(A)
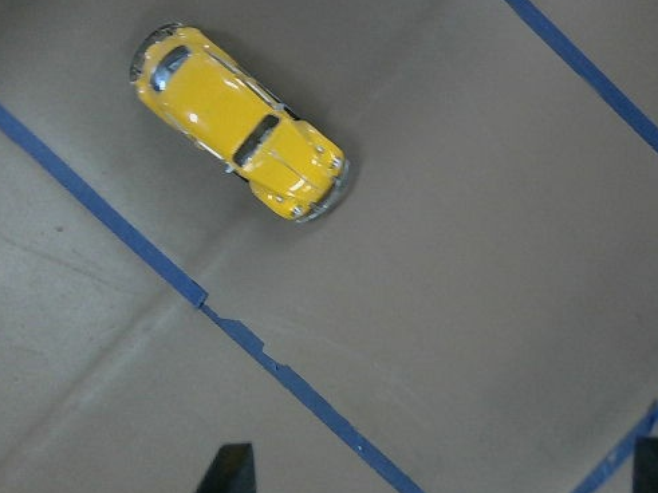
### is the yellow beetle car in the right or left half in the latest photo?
Left

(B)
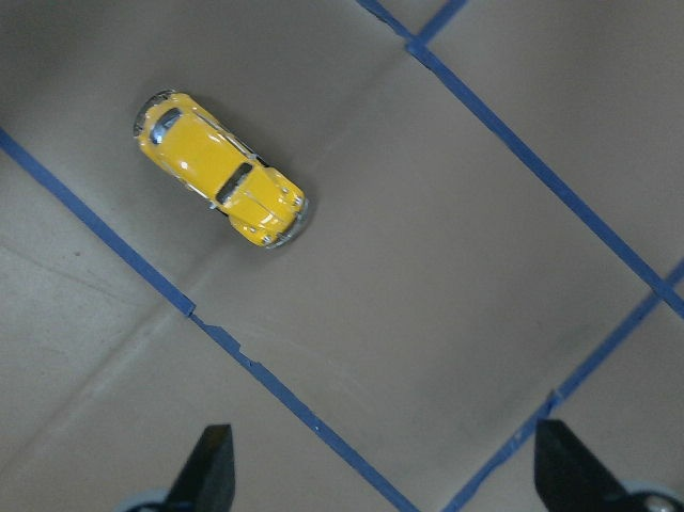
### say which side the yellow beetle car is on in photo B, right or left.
Left

